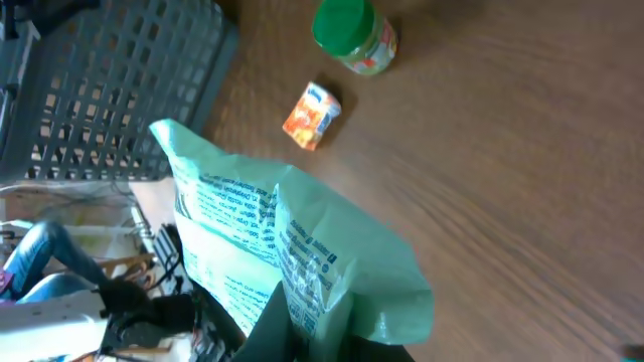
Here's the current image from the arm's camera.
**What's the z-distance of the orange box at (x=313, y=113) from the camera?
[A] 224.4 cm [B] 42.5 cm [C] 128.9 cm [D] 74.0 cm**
B

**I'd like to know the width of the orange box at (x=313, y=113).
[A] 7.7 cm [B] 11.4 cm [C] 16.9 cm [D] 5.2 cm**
A

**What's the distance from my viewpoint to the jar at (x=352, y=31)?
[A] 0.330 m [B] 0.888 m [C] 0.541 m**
A

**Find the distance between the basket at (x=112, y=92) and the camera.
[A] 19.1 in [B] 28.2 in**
A

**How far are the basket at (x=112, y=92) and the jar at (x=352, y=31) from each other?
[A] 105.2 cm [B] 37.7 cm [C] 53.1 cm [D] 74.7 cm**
B

